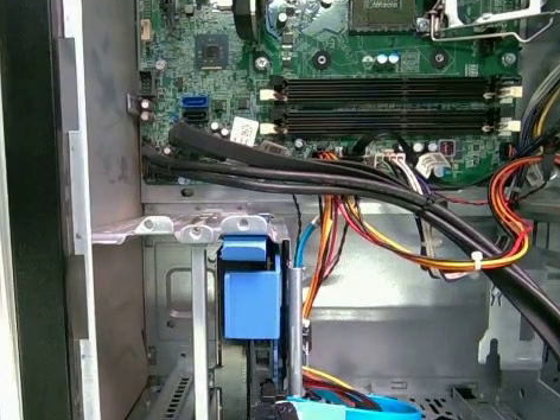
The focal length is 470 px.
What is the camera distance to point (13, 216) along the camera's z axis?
15.7 centimetres

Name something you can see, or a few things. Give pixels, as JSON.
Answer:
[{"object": "blue data cable", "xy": [358, 414]}]

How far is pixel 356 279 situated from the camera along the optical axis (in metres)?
0.34

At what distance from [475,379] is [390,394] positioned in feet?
0.21

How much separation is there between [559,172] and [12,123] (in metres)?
0.30

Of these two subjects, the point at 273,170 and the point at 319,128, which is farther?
the point at 319,128

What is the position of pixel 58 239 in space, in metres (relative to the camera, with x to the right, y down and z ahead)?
(-0.077, 0.010, 0.158)

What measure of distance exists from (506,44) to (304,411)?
26.1 centimetres

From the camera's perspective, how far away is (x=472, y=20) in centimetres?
30.9

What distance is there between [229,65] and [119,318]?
0.572 feet

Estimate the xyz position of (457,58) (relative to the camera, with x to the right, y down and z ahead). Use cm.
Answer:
(11.2, -9.6, 31.2)

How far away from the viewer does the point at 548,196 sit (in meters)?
0.29

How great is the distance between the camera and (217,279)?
0.18 meters

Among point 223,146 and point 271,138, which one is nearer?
point 223,146

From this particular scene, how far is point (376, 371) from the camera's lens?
34.0 centimetres

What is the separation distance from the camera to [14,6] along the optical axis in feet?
0.50

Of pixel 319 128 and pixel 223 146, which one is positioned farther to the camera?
pixel 319 128

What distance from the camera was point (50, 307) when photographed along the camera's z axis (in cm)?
15.9
